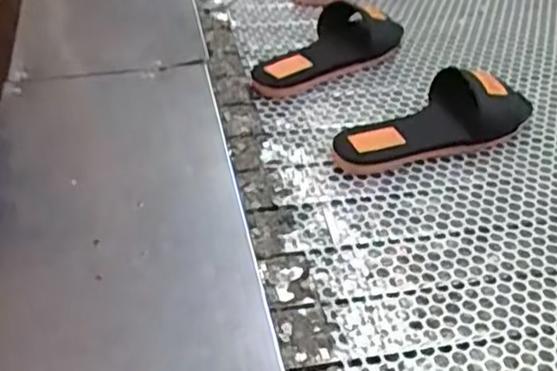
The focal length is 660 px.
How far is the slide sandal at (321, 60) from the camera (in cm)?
83.8
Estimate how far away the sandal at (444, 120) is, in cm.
71.9
